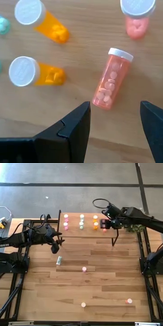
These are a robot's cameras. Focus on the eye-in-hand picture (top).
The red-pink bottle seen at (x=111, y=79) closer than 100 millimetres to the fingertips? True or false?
true

